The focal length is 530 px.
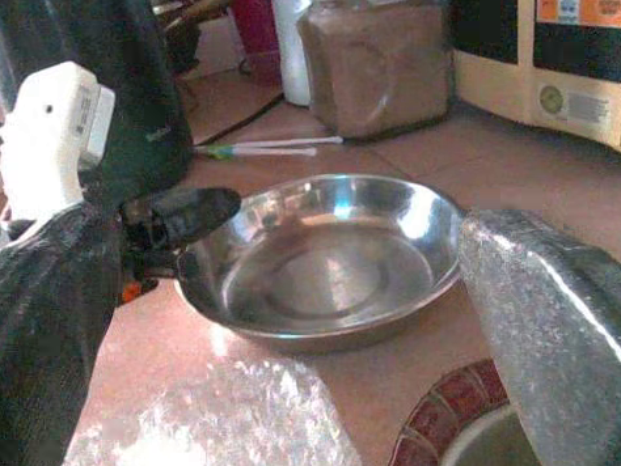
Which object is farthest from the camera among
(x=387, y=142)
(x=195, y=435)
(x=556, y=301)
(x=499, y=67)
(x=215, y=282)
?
(x=387, y=142)

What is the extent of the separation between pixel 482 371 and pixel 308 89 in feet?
1.34

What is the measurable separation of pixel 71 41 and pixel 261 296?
0.26 metres

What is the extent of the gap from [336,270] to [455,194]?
11.4 cm

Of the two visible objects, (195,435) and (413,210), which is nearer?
(195,435)

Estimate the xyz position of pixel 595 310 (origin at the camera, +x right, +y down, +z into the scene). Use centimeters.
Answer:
(3.4, 0.9, 6.6)

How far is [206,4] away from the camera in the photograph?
602mm

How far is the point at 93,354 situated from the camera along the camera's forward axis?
0.08 metres

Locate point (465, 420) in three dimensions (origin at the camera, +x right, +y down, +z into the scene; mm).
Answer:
(64, 78, 227)

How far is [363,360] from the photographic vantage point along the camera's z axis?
24.9cm

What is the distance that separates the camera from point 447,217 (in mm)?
304

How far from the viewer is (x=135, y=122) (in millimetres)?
424

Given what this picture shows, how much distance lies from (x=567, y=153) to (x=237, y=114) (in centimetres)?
36.6

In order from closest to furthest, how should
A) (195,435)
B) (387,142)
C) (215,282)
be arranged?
1. (195,435)
2. (215,282)
3. (387,142)

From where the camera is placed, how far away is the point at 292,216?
34.7cm

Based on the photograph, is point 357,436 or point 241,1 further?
point 241,1

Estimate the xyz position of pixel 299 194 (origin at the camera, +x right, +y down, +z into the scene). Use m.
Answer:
(-0.008, -0.026, 0.348)

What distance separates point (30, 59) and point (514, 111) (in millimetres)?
379

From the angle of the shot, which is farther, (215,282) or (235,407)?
(215,282)

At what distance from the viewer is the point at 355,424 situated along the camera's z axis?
0.22 meters

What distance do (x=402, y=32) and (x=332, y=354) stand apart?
0.29 meters

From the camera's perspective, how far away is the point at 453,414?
22.6 centimetres

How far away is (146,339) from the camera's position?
0.968 feet
